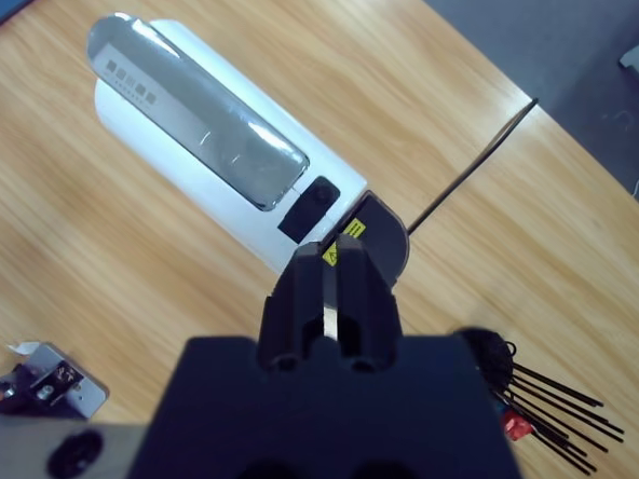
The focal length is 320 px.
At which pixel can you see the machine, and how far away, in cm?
(202,127), 22.6 cm

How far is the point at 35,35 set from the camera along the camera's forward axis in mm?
441

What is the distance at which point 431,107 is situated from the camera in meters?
0.47

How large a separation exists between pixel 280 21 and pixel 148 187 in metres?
0.29

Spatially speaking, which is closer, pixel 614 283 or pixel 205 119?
pixel 205 119

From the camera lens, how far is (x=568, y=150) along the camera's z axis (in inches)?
18.82

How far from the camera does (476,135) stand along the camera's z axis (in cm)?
47.1

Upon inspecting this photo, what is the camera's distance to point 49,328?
41.2 centimetres

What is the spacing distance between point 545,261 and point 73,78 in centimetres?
70.6

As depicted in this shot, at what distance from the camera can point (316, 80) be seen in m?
0.46

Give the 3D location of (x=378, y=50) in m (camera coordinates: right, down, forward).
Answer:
(0.084, -0.269, 0.473)

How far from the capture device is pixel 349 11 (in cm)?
47.5

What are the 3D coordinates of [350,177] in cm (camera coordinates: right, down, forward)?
(2.3, -4.5, 23.8)

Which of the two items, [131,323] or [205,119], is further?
[131,323]

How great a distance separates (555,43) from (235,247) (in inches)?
63.43

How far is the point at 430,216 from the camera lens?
0.46 m

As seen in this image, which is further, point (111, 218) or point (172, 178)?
point (111, 218)

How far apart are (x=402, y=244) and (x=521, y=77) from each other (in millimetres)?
1416
